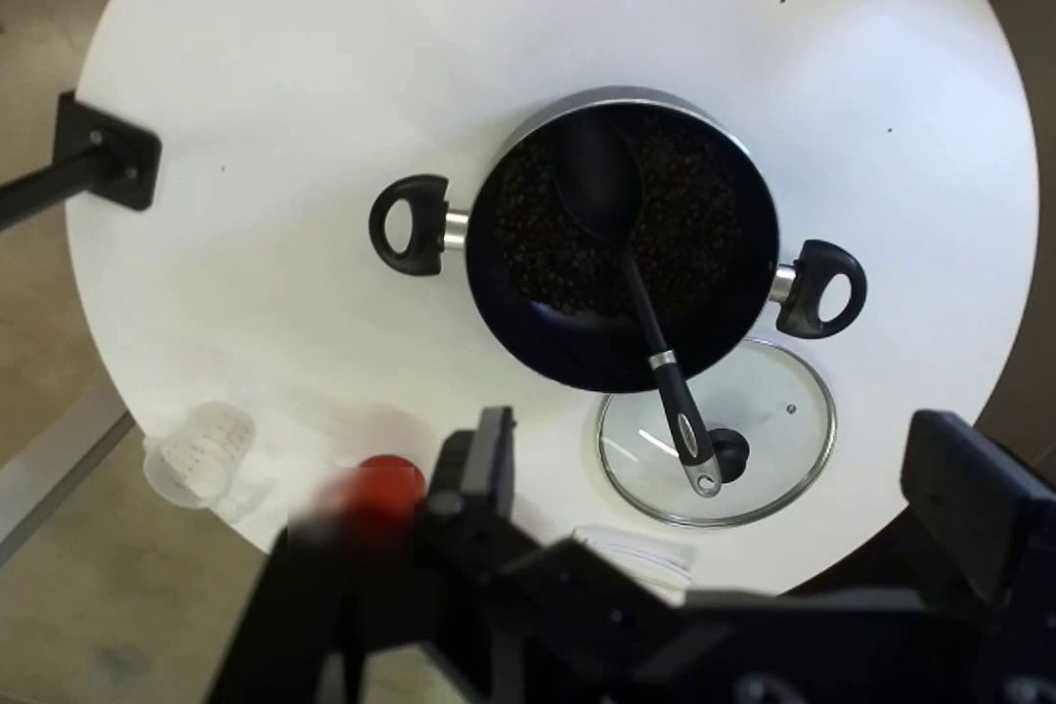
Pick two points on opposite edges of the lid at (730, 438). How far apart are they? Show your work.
Physical size ≈ 24.8 cm
Opposite edges: (612, 486), (833, 398)
Size in pixels = sqrt((833 - 612)^2 + (486 - 398)^2) = 238 px
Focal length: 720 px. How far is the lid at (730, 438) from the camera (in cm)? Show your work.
Distance from the camera = focal length * physical size / size in pixels = 720 * 24.8 / 238 = 75.0 cm
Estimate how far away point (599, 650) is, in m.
0.081
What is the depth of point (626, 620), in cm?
8.5
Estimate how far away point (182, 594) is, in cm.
201.2
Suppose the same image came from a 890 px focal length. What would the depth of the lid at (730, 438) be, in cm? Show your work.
Distance from the camera = focal length * physical size / size in pixels = 890 * 24.8 / 238 = 92.7 cm
